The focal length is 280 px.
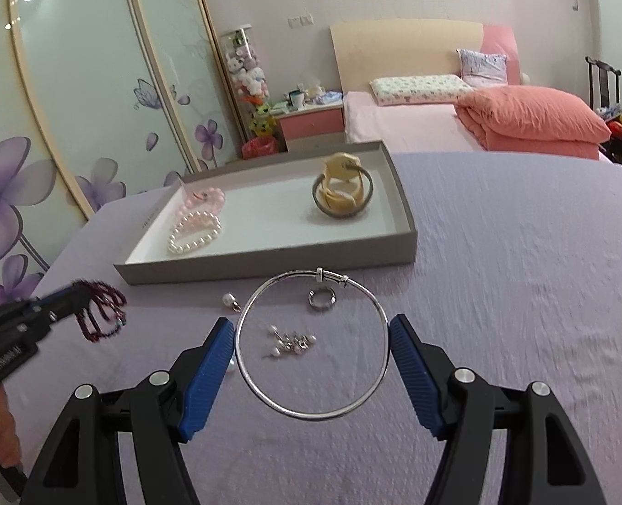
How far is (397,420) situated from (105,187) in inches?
48.38

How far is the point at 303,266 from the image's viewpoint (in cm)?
24.2

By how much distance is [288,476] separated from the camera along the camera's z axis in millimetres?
130

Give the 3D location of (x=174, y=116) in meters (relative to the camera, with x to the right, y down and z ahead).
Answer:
(-0.761, -0.752, 1.304)

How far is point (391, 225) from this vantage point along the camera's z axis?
10.71 inches

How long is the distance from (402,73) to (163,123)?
1642 millimetres

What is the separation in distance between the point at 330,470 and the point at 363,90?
7.148 feet

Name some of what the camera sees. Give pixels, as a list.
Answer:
- silver bangle (313, 342)

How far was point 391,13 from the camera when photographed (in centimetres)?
142.5

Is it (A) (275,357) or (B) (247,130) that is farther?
(B) (247,130)

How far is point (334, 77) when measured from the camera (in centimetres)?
183.9

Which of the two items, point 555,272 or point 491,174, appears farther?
point 491,174

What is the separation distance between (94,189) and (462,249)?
118.6 centimetres

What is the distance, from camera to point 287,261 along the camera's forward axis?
0.24 m

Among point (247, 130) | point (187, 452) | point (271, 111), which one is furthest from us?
point (247, 130)

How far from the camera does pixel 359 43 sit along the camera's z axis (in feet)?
5.20

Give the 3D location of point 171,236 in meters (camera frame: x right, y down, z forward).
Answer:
(-0.177, -0.020, 0.330)

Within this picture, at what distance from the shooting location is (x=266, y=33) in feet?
5.34
